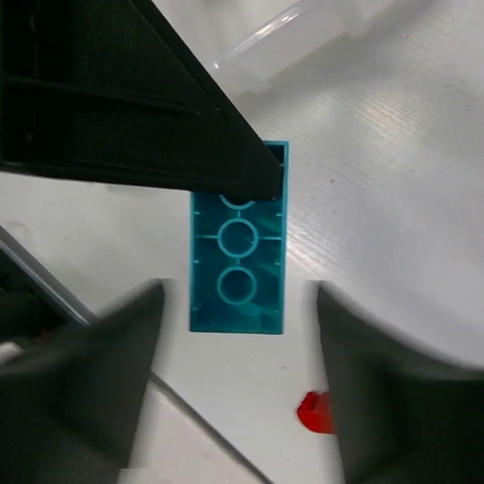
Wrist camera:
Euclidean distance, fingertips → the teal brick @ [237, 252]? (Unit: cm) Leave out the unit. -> 1.9
